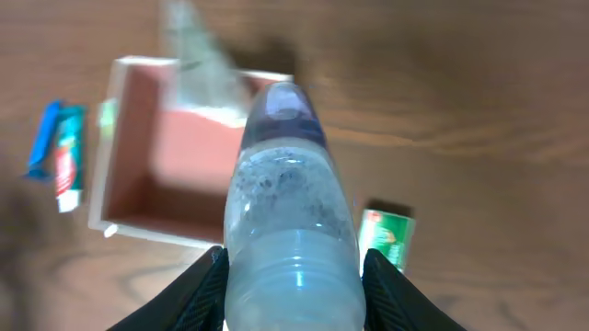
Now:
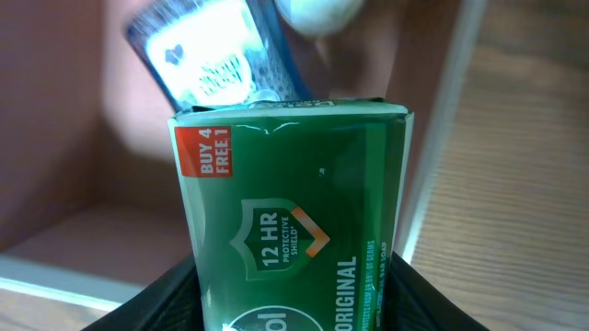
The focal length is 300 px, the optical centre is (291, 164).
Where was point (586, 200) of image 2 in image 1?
[398, 199]
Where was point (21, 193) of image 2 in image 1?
[121, 202]
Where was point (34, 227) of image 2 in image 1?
[123, 218]
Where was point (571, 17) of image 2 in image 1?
[365, 113]
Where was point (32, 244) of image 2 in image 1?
[124, 223]
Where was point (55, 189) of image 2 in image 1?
[131, 204]
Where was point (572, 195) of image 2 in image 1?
[390, 197]
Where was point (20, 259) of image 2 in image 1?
[121, 226]
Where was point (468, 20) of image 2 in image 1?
[320, 117]
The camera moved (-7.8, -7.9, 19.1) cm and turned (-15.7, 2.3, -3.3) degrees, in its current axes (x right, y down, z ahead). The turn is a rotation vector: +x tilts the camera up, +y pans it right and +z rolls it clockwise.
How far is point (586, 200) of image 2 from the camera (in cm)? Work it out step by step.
In image 1: (398, 199)
Lens distortion: small
With the camera's turn undone = (398, 199) rotated by (15.7, -2.3, 3.3) degrees = (385, 122)
Disparity in x = 385 - 586 = -201 px
Pixels from centre = 385 - 291 = 94 px
Depth = (focal length * move right - pixels from centre * move ahead) / disparity = (300 * (-7.8) - 94 * 19.1) / (-201) = (-2340 - 1795.4) / (-201) = -4135.4 / (-201) = 20.6 cm
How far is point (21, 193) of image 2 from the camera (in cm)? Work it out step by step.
In image 1: (121, 202)
Lens distortion: small
With the camera's turn undone = (121, 202) rotated by (15.7, -2.3, 3.3) degrees = (104, 109)
Disparity in y = 109 - 193 = -84 px
Pixels from centre = 109 - 164 = -55 px
Depth = (focal length * move down - pixels from centre * move ahead) / disparity = (300 * (-7.9) - (-55) * 19.1) / (-84) = (-2370 - (-1050.5)) / (-84) = -1319.5 / (-84) = 15.7 cm
